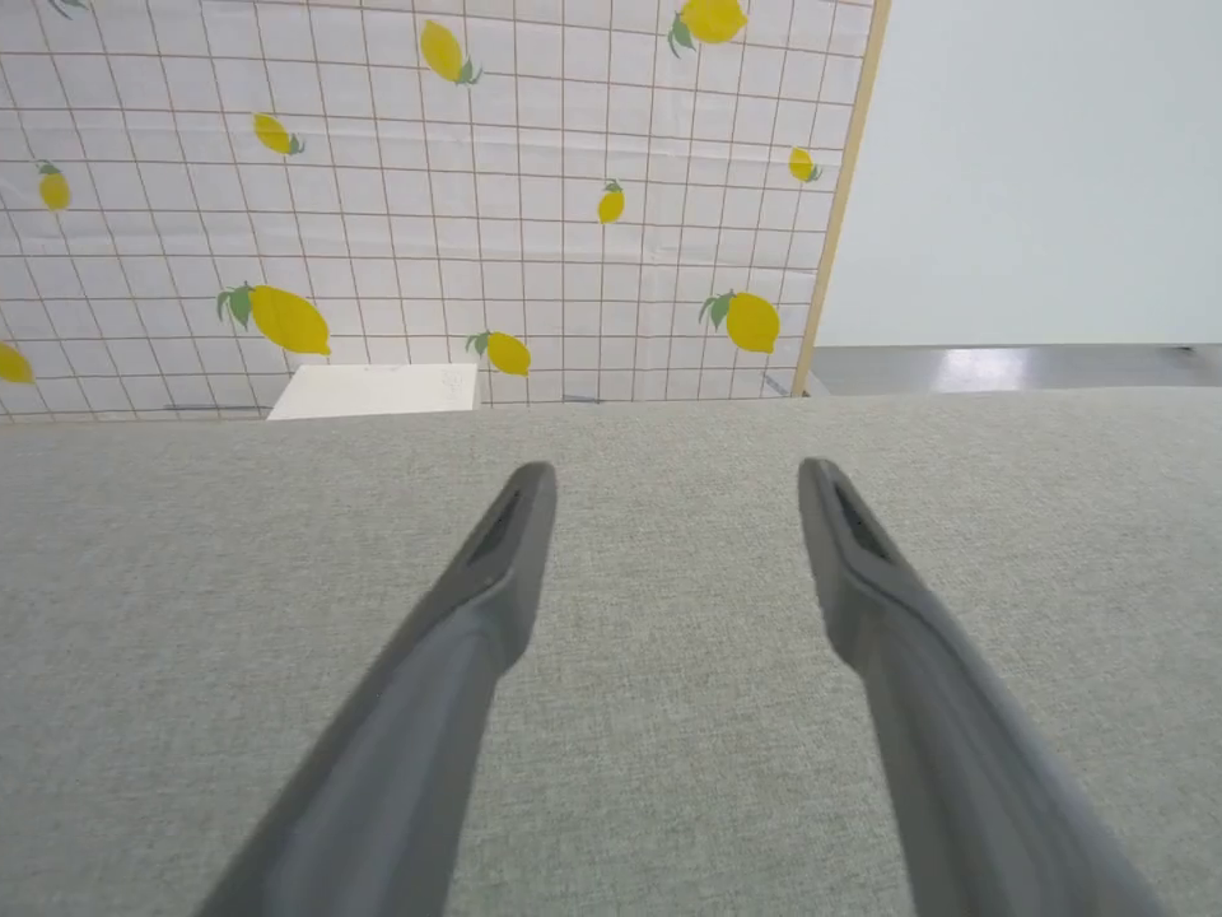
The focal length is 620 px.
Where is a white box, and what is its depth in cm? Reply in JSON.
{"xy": [377, 391], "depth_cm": 74.4}
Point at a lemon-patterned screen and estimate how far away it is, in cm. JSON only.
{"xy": [349, 190], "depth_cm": 67.6}
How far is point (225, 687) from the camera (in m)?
0.17
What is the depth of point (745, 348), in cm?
88.0
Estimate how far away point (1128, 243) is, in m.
1.13
